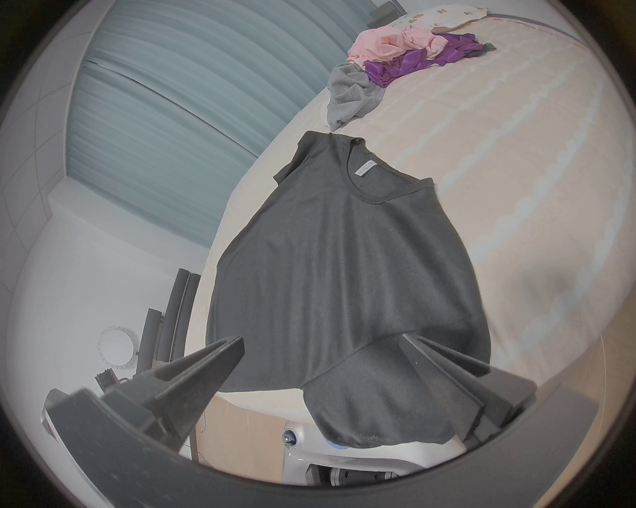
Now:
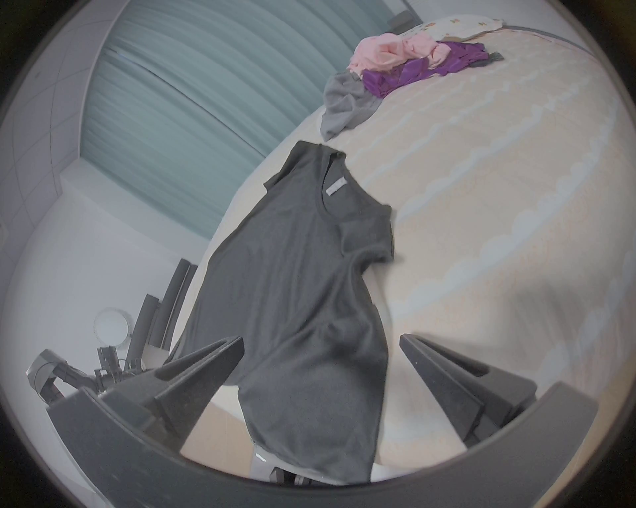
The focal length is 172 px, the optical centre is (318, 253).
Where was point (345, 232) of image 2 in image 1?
[393, 207]
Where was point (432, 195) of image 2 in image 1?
[465, 170]
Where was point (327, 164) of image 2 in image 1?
[348, 150]
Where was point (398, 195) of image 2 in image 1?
[433, 172]
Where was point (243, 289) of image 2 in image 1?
[274, 282]
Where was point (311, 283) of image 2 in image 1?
[365, 259]
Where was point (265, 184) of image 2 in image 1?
[275, 177]
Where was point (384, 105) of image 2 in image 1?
[390, 94]
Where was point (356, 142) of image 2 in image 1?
[372, 128]
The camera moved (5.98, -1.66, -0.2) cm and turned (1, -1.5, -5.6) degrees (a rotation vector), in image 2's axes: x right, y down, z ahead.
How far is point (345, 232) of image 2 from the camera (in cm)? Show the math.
Match in image 1: (393, 207)
Lens distortion: small
With the camera's turn undone = (393, 207) rotated by (-1, 1.5, 5.6) degrees = (402, 217)
Shift in x = 402 - 345 = 57 px
Pixels from centre = 402 - 318 = 84 px
Depth = (focal length * move right - pixels from centre * move ahead) / shift = (172 * 5.98 - 84 * (-0.2)) / 57 = (1028.56 - (-16.8)) / 57 = 1045.36 / 57 = 18.3 cm
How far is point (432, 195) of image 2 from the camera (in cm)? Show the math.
Match in image 1: (465, 170)
Lens distortion: too large to triangulate
Depth ~ 12.9 cm
